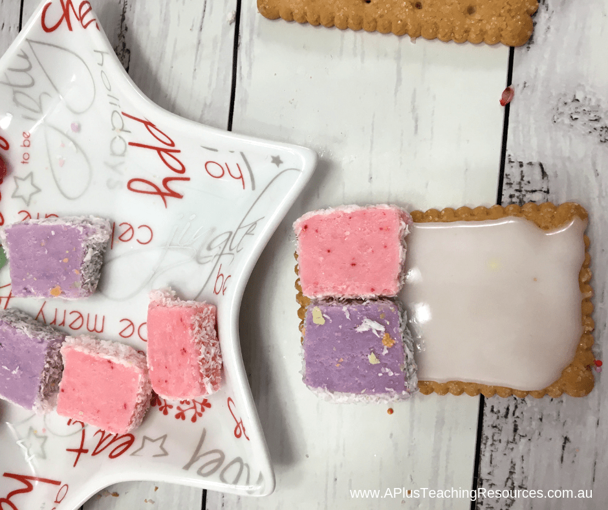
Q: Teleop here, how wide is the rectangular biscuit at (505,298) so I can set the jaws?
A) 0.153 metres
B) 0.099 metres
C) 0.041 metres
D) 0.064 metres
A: C) 0.041 metres
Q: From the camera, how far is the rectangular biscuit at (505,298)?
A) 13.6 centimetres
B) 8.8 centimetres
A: A) 13.6 centimetres
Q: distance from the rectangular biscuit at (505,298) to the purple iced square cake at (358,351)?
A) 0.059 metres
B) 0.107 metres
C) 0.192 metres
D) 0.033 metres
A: D) 0.033 metres
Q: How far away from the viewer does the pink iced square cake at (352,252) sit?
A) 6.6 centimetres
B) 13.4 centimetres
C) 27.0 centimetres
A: B) 13.4 centimetres
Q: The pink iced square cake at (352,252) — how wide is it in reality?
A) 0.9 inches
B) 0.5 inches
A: A) 0.9 inches
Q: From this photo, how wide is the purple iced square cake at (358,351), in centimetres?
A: 2.3 centimetres
